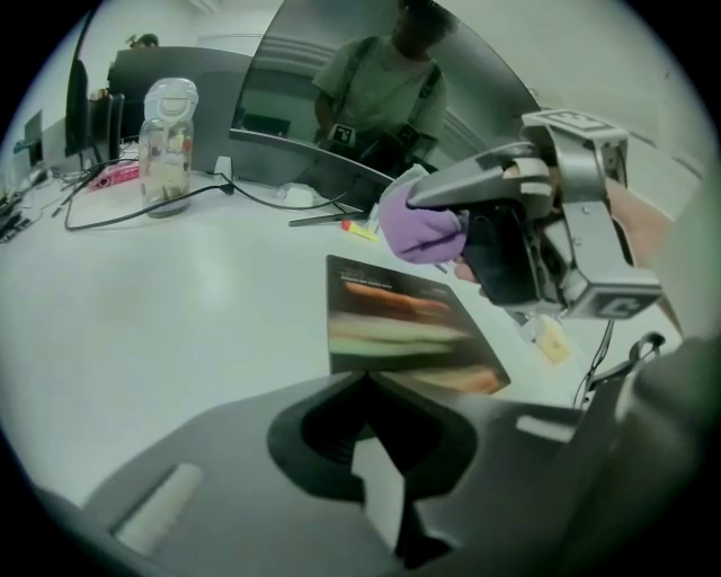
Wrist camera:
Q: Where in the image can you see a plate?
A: I can't tell, because I don't see any plate.
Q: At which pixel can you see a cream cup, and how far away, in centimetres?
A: I can't spot any cream cup.
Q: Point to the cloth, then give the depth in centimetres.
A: [416, 232], 13 cm
